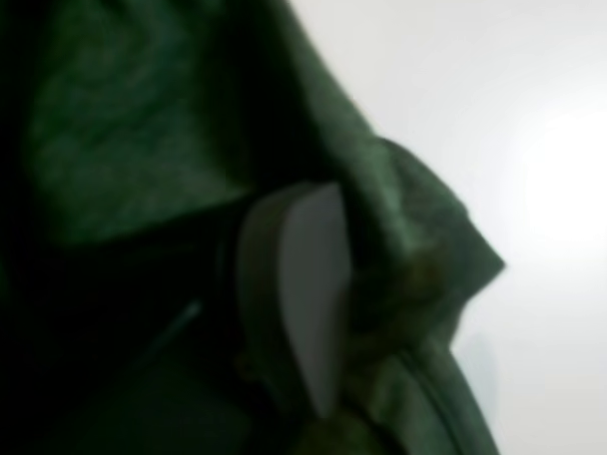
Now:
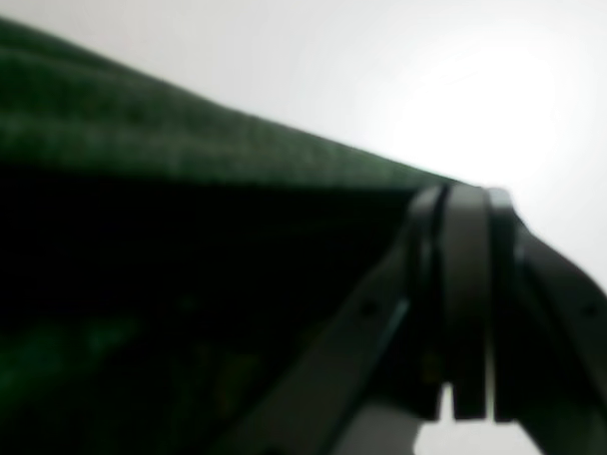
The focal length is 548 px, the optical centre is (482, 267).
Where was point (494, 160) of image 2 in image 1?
out of view
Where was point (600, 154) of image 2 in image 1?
out of view
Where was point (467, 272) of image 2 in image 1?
moved
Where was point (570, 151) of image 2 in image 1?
out of view
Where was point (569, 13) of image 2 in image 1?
out of view
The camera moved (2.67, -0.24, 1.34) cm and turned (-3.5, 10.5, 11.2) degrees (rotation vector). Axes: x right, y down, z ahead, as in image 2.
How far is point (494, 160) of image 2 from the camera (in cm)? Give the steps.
In image 1: out of view, so can't triangulate
Depth by eye: about 18.6 cm
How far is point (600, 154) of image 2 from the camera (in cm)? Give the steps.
In image 1: out of view, so can't triangulate
Depth by eye: about 22.6 cm
